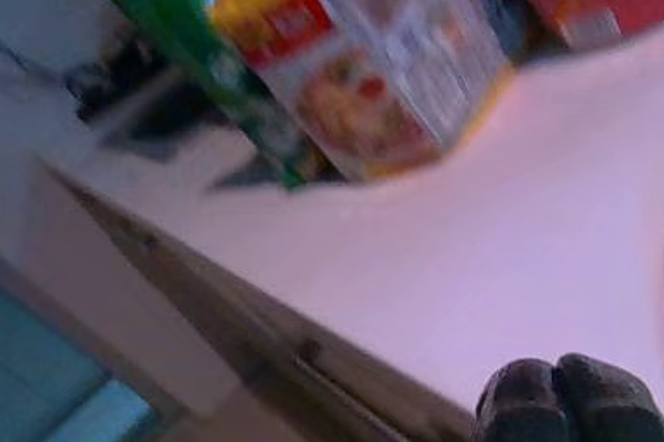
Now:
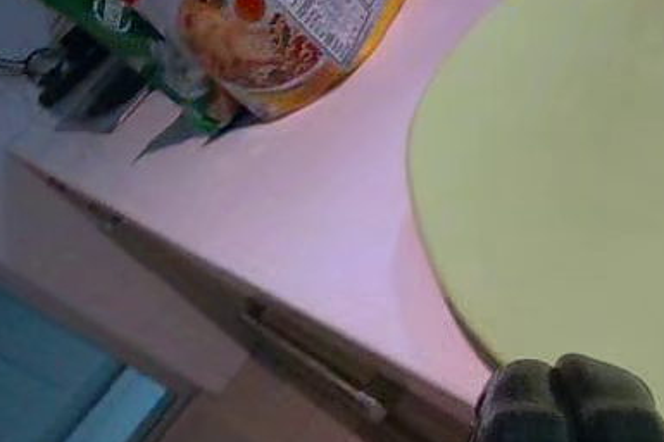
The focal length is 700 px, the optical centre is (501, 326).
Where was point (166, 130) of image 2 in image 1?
[236, 172]
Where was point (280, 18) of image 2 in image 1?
[396, 101]
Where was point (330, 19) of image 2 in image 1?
[438, 107]
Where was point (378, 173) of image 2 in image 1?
[492, 262]
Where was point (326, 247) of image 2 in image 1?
[443, 326]
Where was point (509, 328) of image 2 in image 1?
hidden
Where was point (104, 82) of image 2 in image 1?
[151, 107]
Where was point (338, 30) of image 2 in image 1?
[444, 116]
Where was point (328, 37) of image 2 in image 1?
[434, 121]
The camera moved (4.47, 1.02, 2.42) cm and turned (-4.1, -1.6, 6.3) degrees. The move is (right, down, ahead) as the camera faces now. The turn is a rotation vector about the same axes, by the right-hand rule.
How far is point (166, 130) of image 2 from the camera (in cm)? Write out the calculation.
Same point in image 1: (236, 172)
Lens distortion: small
Without the rotation = (236, 172) rotated by (4.1, 1.6, -6.3) degrees = (236, 150)
Parallax in x = 236 − 166 = 70 px
Pixels from centre = 236 − 501 = -265 px
Depth = (focal length × move right − pixels from centre × move ahead) / parallax = (700 × 4.47 − (-265) × 2.42) / 70 = (3129 − (-641.3)) / 70 = 3770.3 / 70 = 53.9 cm
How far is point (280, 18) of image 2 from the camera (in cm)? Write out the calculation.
Same point in image 1: (396, 101)
Lens distortion: small
Without the rotation = (396, 101) rotated by (4.1, 1.6, -6.3) degrees = (386, 58)
Parallax in x = 386 − 280 = 106 px
Pixels from centre = 386 − 501 = -115 px
Depth = (focal length × move right − pixels from centre × move ahead) / parallax = (700 × 4.47 − (-115) × 2.42) / 106 = (3129 − (-278.3)) / 106 = 3407.3 / 106 = 32.1 cm
